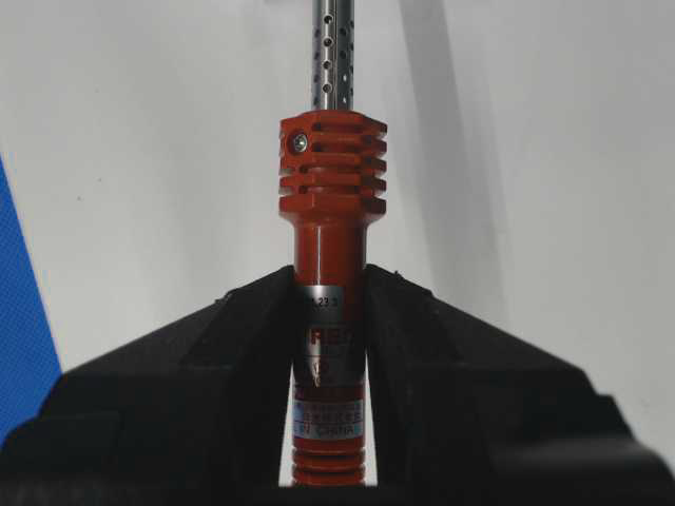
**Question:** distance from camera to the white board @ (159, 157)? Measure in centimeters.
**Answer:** Roughly 20.4 centimeters

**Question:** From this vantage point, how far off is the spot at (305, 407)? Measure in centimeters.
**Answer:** Roughly 14.6 centimeters

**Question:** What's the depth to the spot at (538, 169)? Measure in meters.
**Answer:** Roughly 0.211 meters

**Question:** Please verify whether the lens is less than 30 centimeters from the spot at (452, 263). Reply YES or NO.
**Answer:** YES

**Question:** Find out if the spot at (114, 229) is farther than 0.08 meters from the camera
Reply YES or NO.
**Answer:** YES

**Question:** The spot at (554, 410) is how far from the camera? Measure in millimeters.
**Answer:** Roughly 73 millimeters

